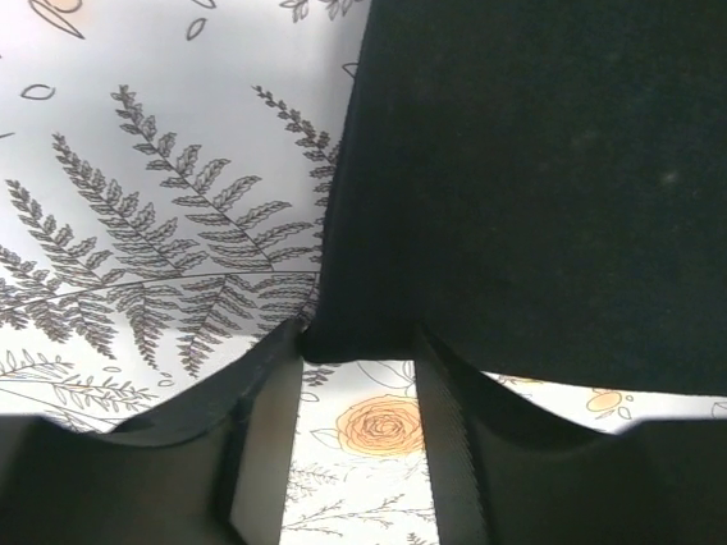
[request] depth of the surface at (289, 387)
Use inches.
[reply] 5in
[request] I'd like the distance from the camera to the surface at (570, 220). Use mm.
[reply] 122mm
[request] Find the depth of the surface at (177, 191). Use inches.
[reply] 5in
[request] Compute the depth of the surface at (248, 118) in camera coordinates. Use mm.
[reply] 109mm
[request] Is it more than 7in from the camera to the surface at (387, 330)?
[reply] No
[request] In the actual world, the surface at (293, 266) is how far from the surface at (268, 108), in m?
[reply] 0.04m
